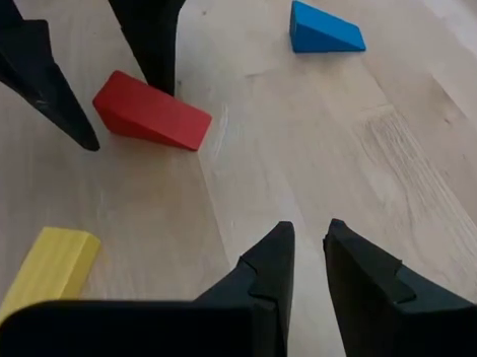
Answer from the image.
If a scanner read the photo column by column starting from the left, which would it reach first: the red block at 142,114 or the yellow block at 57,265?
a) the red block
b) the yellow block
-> b) the yellow block
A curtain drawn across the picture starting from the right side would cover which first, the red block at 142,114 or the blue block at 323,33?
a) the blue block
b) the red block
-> a) the blue block
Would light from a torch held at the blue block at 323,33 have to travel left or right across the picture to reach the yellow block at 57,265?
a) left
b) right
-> a) left
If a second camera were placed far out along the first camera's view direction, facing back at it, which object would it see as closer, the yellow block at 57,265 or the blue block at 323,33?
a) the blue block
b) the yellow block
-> a) the blue block
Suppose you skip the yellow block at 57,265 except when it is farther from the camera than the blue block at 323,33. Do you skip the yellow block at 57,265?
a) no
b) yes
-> b) yes
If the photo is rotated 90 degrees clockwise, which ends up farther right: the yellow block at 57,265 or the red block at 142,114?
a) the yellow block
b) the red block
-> b) the red block
